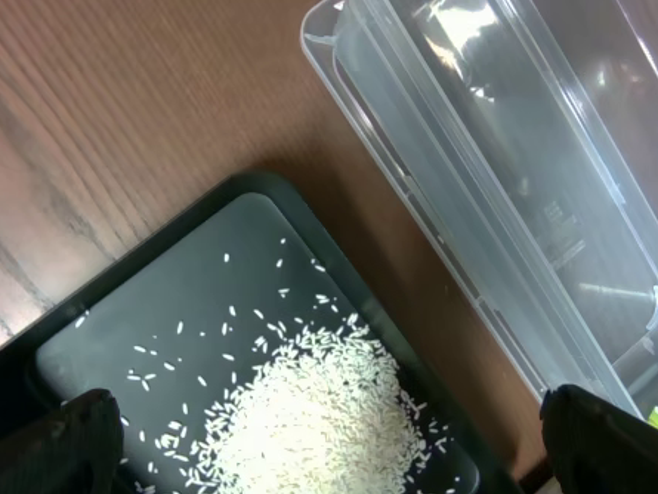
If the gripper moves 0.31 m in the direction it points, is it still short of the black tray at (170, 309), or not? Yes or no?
no
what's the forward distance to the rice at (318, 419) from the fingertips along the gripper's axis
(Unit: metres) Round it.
I'd say 0.15 m.
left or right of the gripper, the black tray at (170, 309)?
left
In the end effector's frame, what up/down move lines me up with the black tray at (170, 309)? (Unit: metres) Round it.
Go 0.08 m down.
